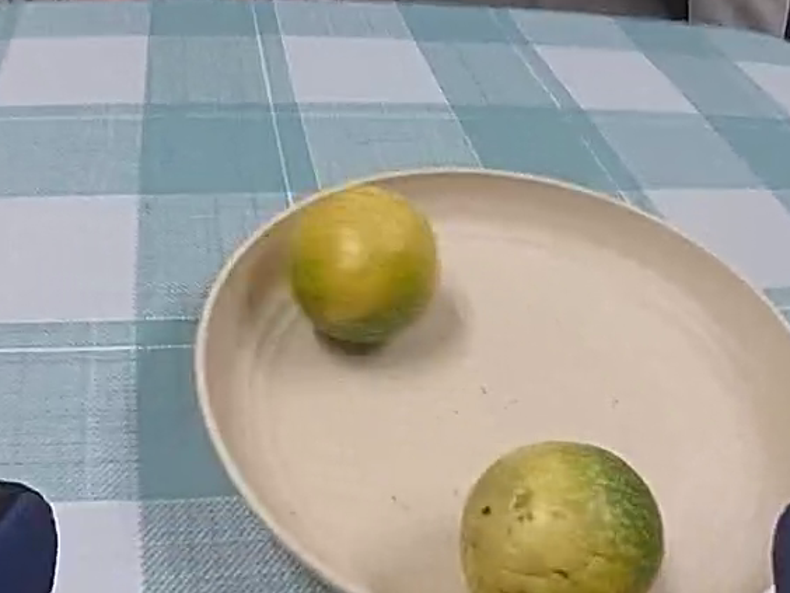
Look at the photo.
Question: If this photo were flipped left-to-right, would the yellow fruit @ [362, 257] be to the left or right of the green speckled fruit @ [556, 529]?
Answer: right

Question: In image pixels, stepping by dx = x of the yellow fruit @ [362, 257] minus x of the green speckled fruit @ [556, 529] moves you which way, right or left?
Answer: left

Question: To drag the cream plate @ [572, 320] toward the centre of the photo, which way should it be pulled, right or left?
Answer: left

